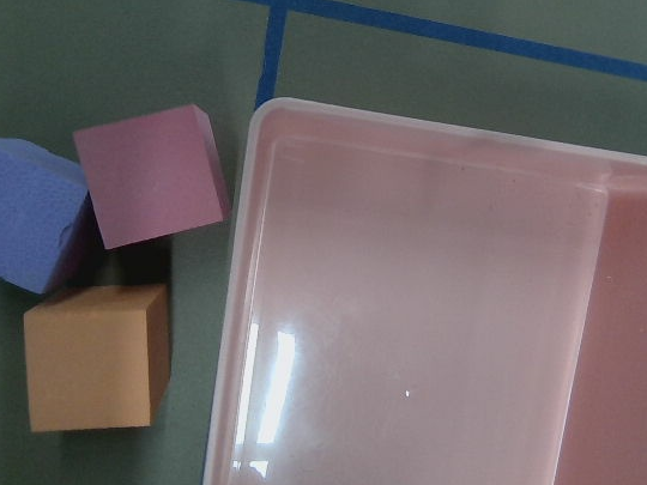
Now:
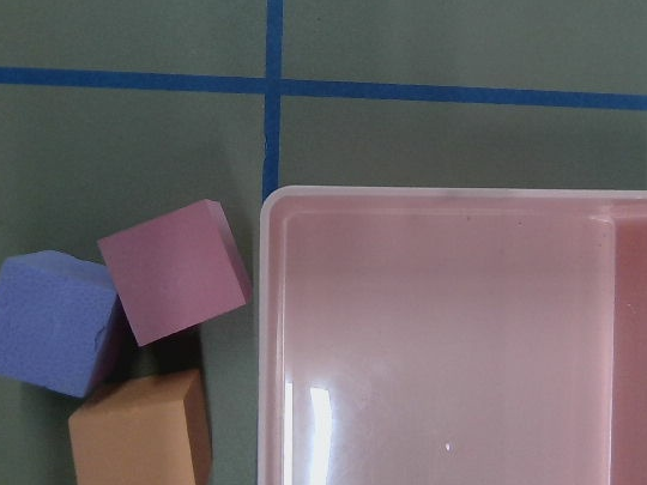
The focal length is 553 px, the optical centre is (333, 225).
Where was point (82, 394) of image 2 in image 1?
[40, 291]
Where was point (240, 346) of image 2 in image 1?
[211, 267]
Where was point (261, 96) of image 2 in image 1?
[266, 7]
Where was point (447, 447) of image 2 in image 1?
[407, 394]
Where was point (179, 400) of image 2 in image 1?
[141, 311]
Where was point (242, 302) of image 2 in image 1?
[219, 219]
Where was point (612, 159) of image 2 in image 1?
[618, 130]
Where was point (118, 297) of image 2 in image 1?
[88, 195]
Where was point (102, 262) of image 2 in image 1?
[76, 159]
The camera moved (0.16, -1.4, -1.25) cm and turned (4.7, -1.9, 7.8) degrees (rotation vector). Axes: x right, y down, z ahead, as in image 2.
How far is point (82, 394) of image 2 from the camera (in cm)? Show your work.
In image 1: (40, 291)
Lens distortion: small
Corrected for the turn = (40, 291) rotated by (-4.7, 1.9, -7.8) degrees = (73, 374)
Shift in y = 374 - 394 = -20 px
Pixels from centre = 374 - 225 = 149 px
Depth = (focal length * move down - pixels from centre * move ahead) / shift = (553 * (-1.4) - 149 * (-1.25)) / (-20) = (-774.2 - (-186.25)) / (-20) = -587.95 / (-20) = 29.4 cm
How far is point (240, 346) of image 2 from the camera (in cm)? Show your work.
In image 1: (211, 267)
Lens distortion: small
Corrected for the turn = (211, 267) rotated by (-4.7, 1.9, -7.8) degrees = (239, 328)
Shift in y = 328 - 346 = -18 px
Pixels from centre = 328 - 225 = 103 px
Depth = (focal length * move down - pixels from centre * move ahead) / shift = (553 * (-1.4) - 103 * (-1.25)) / (-18) = (-774.2 - (-128.75)) / (-18) = -645.45 / (-18) = 35.9 cm
